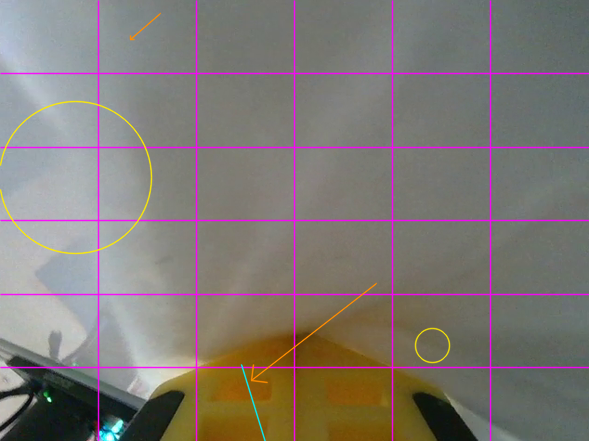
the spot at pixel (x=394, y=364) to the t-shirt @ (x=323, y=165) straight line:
0.055m
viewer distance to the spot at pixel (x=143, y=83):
0.065m
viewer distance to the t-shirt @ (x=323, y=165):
0.059m
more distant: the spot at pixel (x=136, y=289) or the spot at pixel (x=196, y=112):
the spot at pixel (x=136, y=289)
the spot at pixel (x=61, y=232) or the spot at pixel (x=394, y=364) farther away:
the spot at pixel (x=61, y=232)
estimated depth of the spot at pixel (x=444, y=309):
0.068m
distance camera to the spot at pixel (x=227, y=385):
0.070m
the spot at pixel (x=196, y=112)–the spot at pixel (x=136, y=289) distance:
0.085m
